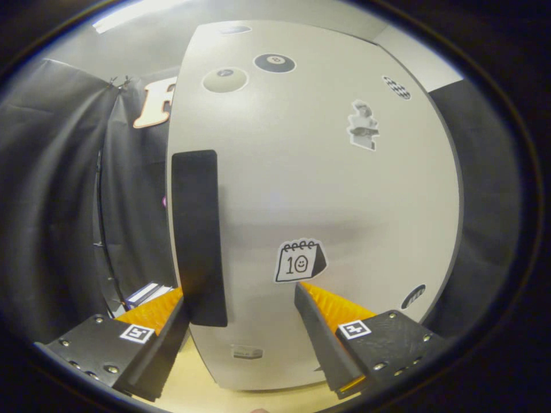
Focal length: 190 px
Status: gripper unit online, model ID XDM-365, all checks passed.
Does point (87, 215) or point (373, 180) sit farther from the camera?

Point (87, 215).

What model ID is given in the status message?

XDM-365

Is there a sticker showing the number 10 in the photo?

Yes, there is.

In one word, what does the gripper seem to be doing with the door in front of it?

Opening

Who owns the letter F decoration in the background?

The photo can't show who owns the letter F decoration.

